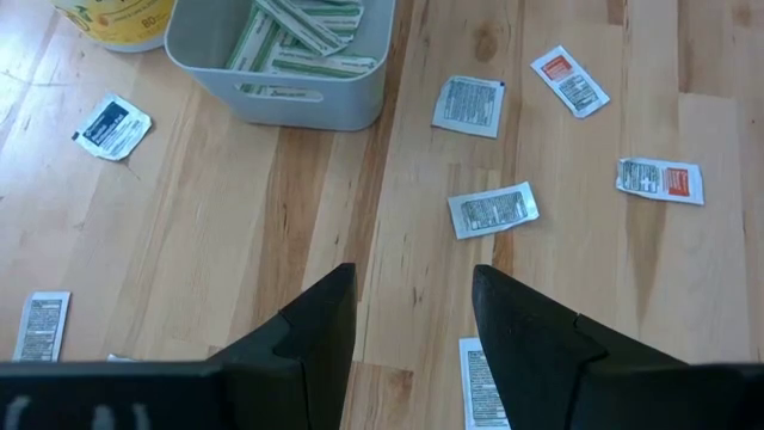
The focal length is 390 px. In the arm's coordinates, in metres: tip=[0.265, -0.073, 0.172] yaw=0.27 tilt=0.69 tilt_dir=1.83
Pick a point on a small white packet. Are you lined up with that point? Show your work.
Small white packet: pixel (558, 69)
Spot straight below the gripper: (398, 325)
Error right in the picture ≈ 0.132 m
Error up in the picture ≈ 0.198 m
Picture right, in the arm's axes = (cos(yaw), sin(yaw)) = (cos(0.27), sin(0.27)) = (0.964, 0.267)
Picture up, in the arm's axes = (-sin(yaw), cos(yaw)) = (-0.267, 0.964)
Move = error right × picture right + error up × picture up = 0.132 × (0.964, 0.267) + 0.198 × (-0.267, 0.964) = (0.074, 0.226) m
Goal = tip + move = (0.265, -0.073) + (0.074, 0.226) = (0.339, 0.153) m
Length of the move = √(0.074² + 0.226²) = 0.238 m
Lined up (within 0.02 m)? 0.238 ≥ 0.02, so no
